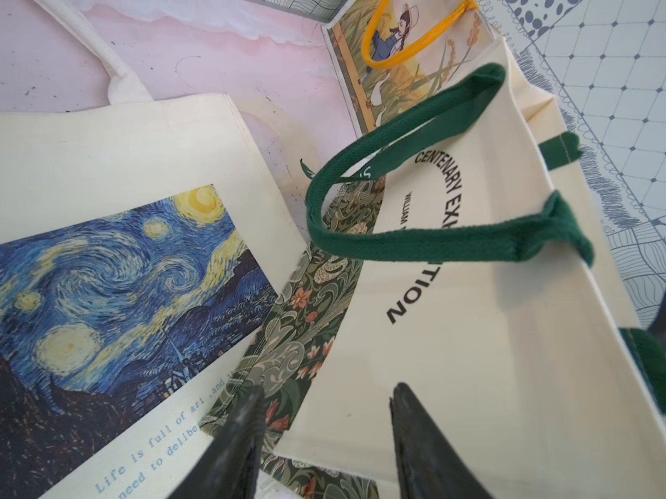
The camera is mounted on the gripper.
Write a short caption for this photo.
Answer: A gripper hovers over art-printed cloth bags.
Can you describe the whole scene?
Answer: Two cream bags lie in the foreground, one printed with a swirling blue and yellow night sky and the other with dark green handles, a floral panel and lettering. Behind them is another illustrated item with a yellow-orange handle, on a pale pink surface beside patterned white and grey material. Two dark gripper fingers point up from the bottom of the view.
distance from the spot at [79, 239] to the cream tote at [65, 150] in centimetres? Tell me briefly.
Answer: 7.8 centimeters or so.
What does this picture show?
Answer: Cream fabric bags with printed artwork lie on a pale pink surface, with a robot gripper's dark fingers reaching in from the bottom edge.
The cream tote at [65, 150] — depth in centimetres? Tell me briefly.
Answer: Maybe 22.7 centimeters.
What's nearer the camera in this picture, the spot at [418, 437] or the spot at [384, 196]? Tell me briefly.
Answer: The spot at [418, 437] is in front.
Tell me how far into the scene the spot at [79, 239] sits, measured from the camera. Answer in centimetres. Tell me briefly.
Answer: The spot at [79, 239] sits about 21.0 centimeters away.
